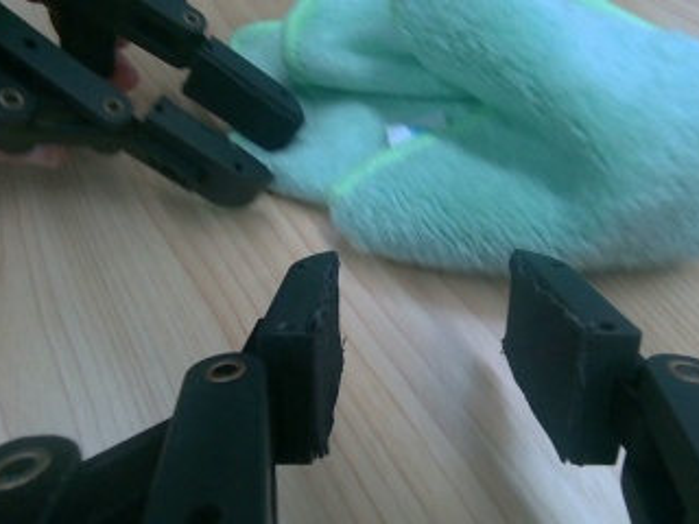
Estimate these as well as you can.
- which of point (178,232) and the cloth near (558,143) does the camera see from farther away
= point (178,232)
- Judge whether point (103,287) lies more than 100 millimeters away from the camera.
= Yes.
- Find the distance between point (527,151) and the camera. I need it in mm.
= 137
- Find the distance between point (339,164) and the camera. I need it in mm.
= 162
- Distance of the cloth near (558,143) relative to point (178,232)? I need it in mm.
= 128
